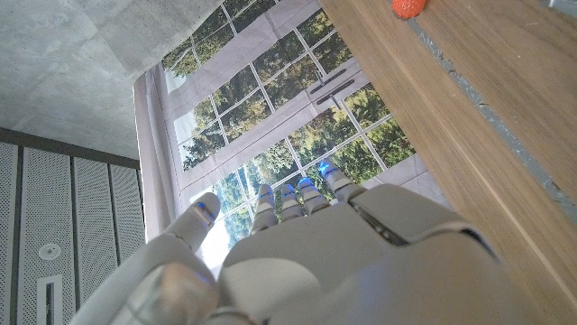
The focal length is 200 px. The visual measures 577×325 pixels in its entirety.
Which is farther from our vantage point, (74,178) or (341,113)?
(74,178)

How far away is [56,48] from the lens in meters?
0.833

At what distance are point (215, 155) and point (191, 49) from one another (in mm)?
530

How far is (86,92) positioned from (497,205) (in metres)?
1.560

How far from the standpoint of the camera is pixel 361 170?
0.551 meters

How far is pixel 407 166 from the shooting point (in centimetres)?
51.9

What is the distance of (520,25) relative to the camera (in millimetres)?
190

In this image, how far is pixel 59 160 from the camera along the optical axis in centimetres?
115.7

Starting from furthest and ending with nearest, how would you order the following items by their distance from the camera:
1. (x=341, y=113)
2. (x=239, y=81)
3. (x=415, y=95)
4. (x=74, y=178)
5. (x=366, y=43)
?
(x=74, y=178)
(x=239, y=81)
(x=341, y=113)
(x=366, y=43)
(x=415, y=95)

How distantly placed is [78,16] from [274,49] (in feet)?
2.520

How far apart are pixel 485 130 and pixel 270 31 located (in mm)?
732

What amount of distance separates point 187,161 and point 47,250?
857mm

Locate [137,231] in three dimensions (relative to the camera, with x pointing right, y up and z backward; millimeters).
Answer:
(-962, -388, -1325)

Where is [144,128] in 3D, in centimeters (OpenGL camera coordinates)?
(-60.9, 15.5, -88.2)

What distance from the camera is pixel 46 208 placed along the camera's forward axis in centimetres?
101.3

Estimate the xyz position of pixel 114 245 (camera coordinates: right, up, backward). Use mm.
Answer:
(-992, -418, -1179)

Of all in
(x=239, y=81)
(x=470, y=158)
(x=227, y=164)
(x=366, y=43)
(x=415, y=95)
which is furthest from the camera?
(x=239, y=81)

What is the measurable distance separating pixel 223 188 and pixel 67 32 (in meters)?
0.871

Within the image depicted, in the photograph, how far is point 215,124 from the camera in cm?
76.4

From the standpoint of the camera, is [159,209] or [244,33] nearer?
[159,209]

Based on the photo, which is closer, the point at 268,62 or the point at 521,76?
the point at 521,76

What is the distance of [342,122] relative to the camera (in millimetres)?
597

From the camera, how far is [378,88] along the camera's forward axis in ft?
1.835
